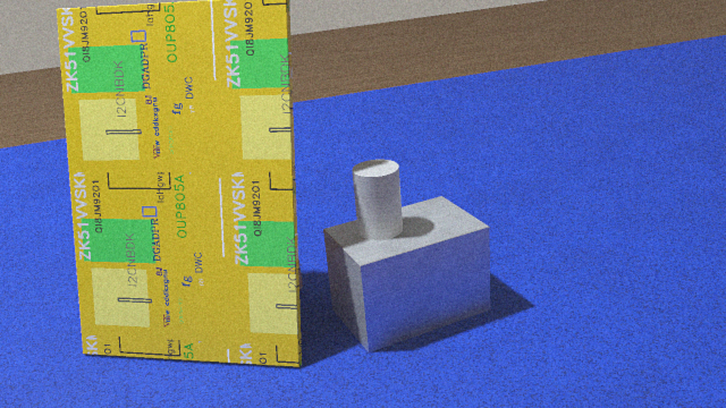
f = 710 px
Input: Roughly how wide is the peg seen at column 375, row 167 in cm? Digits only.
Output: 3.2
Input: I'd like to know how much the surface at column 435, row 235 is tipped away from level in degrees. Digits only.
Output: 0
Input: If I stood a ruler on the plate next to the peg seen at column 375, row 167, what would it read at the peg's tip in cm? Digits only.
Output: 4.7
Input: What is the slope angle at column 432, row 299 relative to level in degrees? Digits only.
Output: 90
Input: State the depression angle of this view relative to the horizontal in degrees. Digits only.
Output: 24
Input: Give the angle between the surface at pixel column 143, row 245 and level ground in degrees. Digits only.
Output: 73
